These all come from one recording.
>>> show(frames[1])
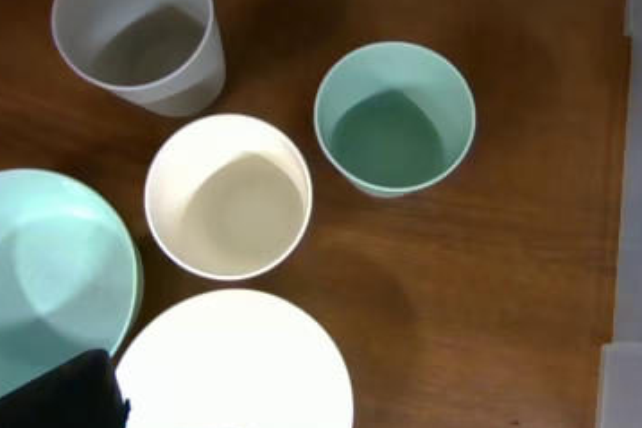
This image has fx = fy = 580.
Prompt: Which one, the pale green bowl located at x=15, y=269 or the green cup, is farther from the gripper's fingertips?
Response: the pale green bowl

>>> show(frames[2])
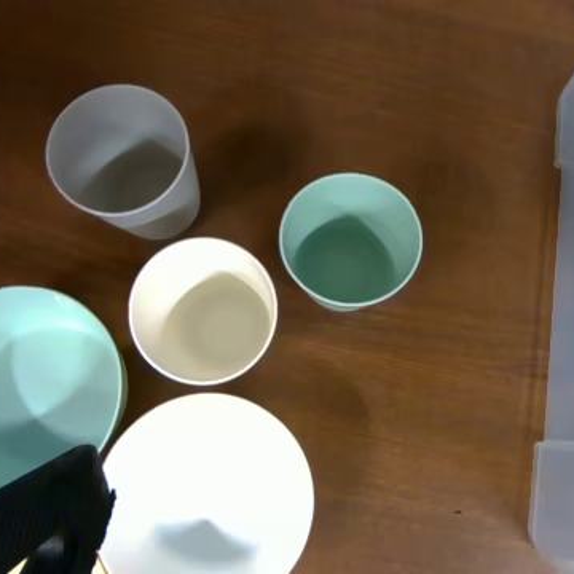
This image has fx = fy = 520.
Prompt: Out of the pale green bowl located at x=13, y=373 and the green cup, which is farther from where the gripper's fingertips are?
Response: the pale green bowl

